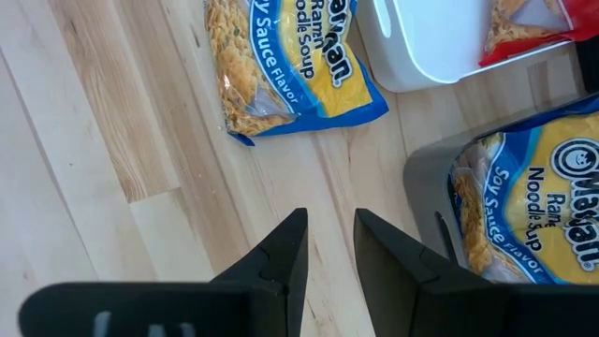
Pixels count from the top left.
Question: Does the white bin at <440, 47> fall at a range of less than 130 millimeters from the camera? (Y/N)
Answer: N

Question: Which of the blue packet at <280, 56> and the spot at pixel <174, 129> is at the greater distance from the camera?
Answer: spot at pixel <174, 129>

Question: Distance of the dark bin at <430, 187> relative to the white bin at <440, 47>? (in millimetres)
Answer: 127

